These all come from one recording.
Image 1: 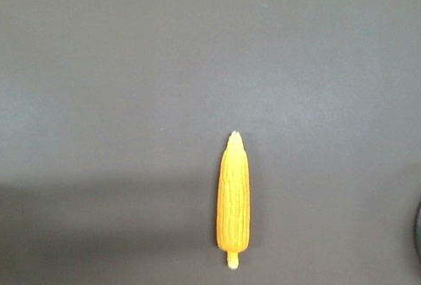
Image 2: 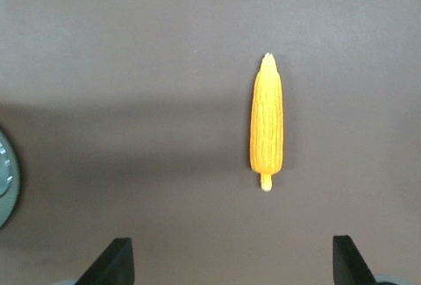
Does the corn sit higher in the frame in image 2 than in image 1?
yes
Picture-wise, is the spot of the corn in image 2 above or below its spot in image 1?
above
